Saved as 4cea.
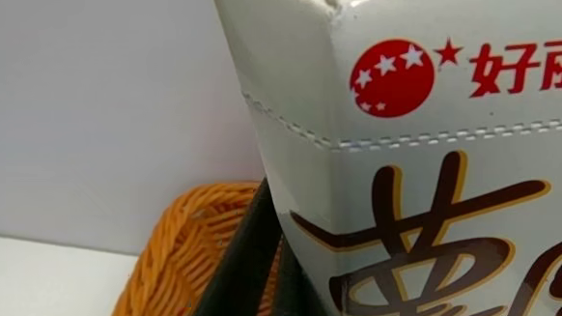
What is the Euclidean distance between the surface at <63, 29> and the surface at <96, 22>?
18 mm
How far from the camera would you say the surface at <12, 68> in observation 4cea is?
344 mm
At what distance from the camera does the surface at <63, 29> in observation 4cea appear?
320 mm
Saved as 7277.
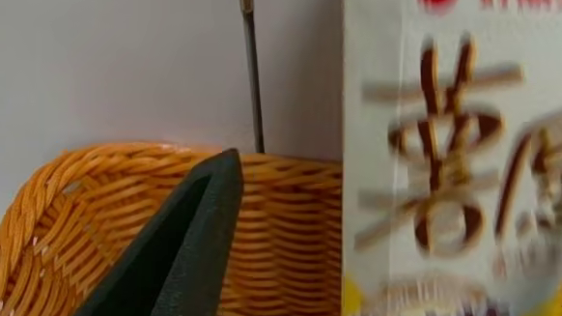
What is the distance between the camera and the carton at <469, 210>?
129 mm
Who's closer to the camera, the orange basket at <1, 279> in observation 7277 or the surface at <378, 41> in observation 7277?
the surface at <378, 41> in observation 7277
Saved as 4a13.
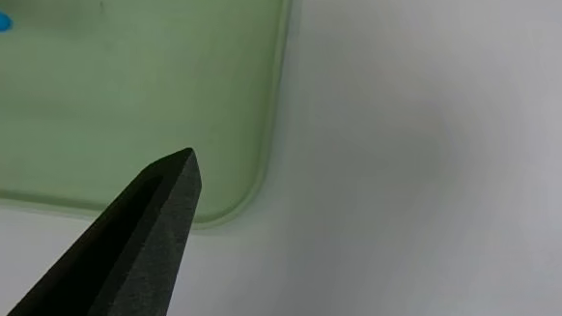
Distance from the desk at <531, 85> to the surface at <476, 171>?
51 mm
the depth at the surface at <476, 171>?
301 mm
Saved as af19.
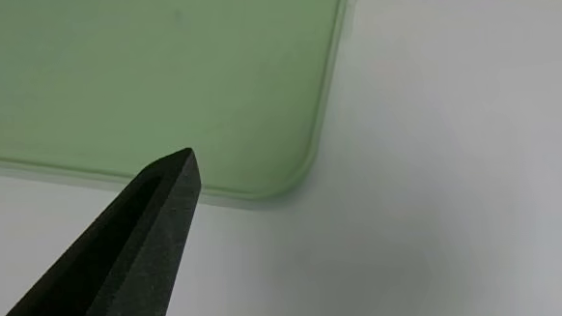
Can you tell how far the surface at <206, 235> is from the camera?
360 mm
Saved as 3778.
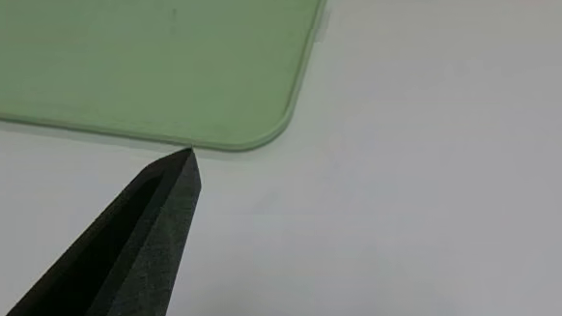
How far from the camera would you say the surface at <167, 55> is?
447 mm
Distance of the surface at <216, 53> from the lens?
444 mm
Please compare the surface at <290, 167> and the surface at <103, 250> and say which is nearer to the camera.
the surface at <103, 250>
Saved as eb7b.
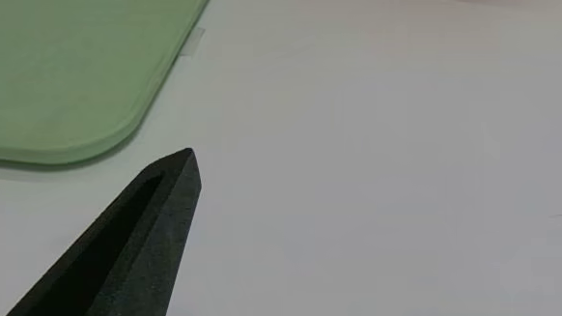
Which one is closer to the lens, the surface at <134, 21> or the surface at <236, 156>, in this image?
the surface at <236, 156>
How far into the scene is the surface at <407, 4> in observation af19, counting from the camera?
373 mm
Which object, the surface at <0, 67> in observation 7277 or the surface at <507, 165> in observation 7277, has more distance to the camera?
the surface at <0, 67> in observation 7277
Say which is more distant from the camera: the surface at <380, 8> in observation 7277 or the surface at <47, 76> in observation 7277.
the surface at <47, 76> in observation 7277
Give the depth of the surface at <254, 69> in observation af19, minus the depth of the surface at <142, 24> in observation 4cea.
76 mm
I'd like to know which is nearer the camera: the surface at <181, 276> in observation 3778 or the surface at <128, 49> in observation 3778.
the surface at <181, 276> in observation 3778
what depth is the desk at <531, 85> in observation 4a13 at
300 mm
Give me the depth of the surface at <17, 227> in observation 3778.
387 mm
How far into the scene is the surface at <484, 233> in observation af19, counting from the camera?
316 mm
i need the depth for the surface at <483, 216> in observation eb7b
260 mm
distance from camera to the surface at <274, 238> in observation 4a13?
323 mm
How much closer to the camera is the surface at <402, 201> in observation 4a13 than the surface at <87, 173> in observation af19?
81 mm
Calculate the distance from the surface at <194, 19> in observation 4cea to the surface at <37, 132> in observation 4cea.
128 mm
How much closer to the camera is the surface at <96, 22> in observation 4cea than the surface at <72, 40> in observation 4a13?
57 mm
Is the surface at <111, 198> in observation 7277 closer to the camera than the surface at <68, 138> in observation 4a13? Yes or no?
yes
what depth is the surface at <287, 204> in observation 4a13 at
324 mm
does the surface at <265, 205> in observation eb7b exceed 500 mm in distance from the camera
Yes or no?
no
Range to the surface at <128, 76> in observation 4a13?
358 mm
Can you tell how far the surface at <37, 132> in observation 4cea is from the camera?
371 mm
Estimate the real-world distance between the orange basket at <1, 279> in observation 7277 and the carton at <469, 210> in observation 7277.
177 mm
